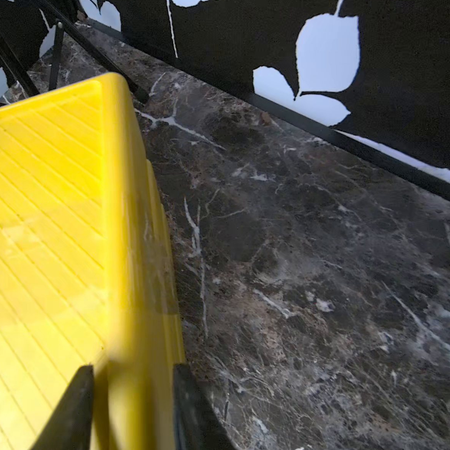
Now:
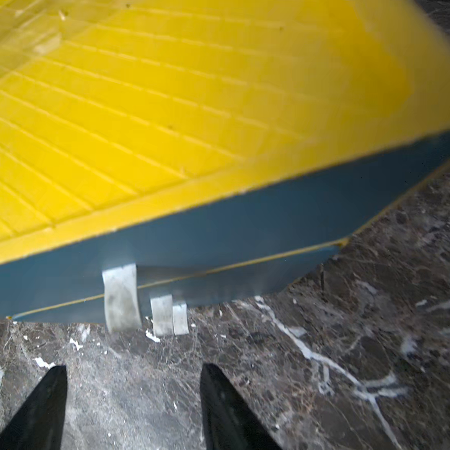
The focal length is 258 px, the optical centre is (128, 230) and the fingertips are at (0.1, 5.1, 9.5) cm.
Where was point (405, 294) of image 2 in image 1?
[288, 438]
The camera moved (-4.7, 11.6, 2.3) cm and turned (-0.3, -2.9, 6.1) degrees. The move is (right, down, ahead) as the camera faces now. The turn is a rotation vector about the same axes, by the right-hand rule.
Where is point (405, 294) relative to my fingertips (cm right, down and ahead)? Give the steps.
Match in image 1: (288, 438)
Lens distortion: small, but non-square pixels can throw off triangulation
Depth ≈ 21.3 cm
Right of the camera ≈ 23.0 cm
Down from the camera ≈ 4.9 cm
Offset = (right, down, depth) - fingertips = (23.0, 4.9, 21.3) - (0.1, 5.1, 9.5) = (22.9, -0.2, 11.8) cm
Between the fingers? no
